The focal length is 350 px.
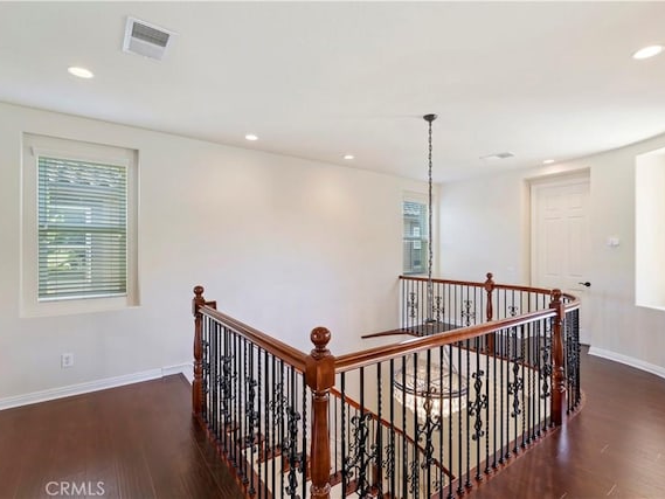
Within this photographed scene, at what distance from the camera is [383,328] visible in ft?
19.8

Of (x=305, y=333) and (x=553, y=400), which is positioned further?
(x=305, y=333)

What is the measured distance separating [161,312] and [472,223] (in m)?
5.29

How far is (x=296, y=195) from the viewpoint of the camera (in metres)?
5.01

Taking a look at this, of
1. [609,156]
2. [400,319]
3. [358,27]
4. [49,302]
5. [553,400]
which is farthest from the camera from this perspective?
[400,319]

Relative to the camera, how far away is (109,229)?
376 cm

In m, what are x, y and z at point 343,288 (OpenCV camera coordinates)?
(0.17, 0.62, 5.54)

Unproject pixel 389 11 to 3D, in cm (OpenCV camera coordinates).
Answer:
(32, -131, 189)

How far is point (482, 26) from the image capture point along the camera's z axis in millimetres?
2001

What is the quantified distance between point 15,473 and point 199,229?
2.60m

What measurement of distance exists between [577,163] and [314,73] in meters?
4.34

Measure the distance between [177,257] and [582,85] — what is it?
425 centimetres

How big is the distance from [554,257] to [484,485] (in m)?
4.39

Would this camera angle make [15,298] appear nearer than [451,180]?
Yes

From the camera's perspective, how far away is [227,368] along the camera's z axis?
2.41 m

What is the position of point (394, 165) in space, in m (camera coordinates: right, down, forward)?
(0.98, -1.33, 5.45)

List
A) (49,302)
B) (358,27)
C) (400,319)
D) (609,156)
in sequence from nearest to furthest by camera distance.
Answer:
(358,27), (49,302), (609,156), (400,319)

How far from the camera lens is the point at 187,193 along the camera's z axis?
413 centimetres

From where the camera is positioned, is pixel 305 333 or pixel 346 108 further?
pixel 305 333

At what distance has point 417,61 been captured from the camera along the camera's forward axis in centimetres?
239

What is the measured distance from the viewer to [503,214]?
5893 mm

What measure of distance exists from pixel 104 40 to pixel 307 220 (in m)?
3.25

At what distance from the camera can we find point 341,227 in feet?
18.1
